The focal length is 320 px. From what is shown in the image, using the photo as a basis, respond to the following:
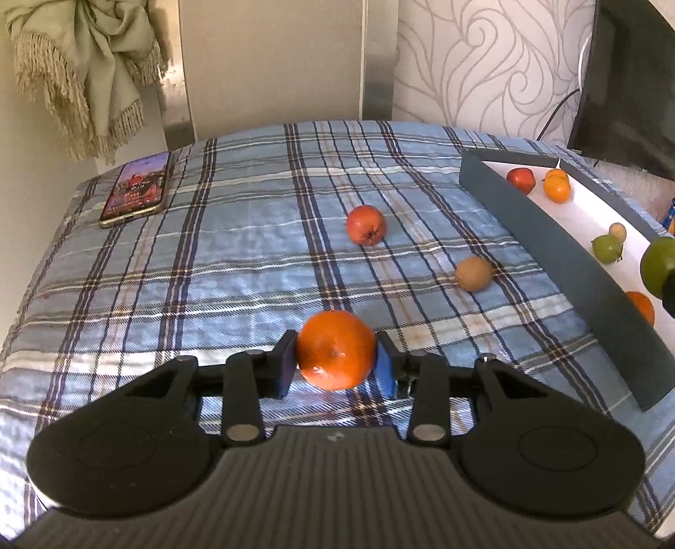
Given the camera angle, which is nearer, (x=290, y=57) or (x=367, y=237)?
(x=367, y=237)

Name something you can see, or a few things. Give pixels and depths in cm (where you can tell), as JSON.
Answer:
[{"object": "round glossy orange mandarin", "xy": [335, 349], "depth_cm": 13.1}, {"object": "fringed pale green shawl", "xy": [85, 71]}, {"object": "blue plaid bed cover", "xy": [236, 262], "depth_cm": 22.3}, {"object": "dark screen", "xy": [628, 85]}, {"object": "phone", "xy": [137, 189], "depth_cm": 30.3}]

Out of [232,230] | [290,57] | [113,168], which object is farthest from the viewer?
[290,57]

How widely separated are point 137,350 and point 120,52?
416 millimetres

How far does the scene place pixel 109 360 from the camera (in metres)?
0.152

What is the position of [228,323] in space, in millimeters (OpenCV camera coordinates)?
(-66, 35, 182)

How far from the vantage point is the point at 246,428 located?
0.204ft

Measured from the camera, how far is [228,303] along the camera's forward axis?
19.4 centimetres

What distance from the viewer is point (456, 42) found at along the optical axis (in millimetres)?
458

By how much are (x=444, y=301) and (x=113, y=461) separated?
0.195 metres

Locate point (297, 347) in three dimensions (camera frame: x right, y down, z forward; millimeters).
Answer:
(-18, 36, 137)

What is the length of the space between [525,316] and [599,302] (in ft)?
0.191

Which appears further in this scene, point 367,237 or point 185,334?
point 367,237

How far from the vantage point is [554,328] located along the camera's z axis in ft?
0.581

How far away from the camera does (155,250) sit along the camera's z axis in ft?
0.761

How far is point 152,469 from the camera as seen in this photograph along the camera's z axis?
1.71 inches

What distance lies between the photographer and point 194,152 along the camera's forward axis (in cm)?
36.9

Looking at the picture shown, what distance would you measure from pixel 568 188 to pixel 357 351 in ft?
1.118
